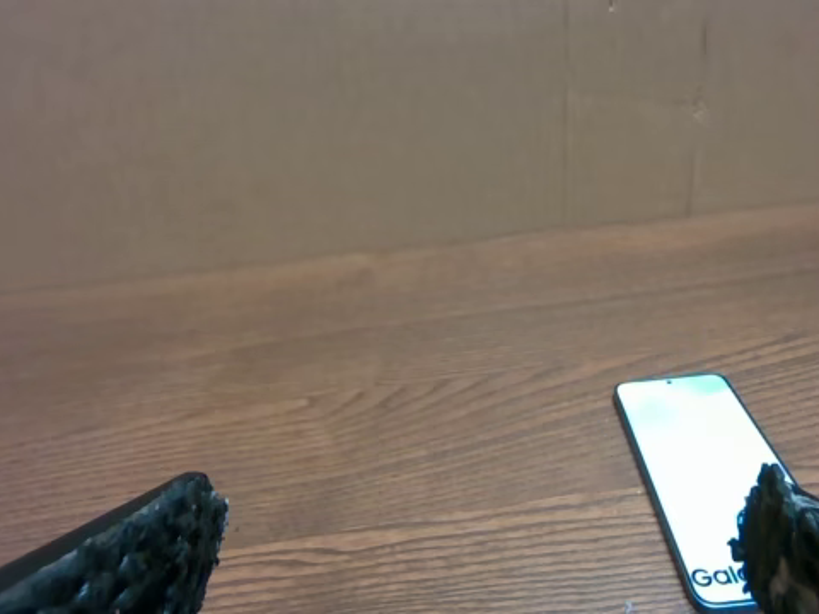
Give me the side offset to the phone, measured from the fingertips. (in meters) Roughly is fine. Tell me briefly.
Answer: About 0.12 meters right.
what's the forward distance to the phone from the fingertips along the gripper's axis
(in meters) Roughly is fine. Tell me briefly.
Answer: 0.18 meters.
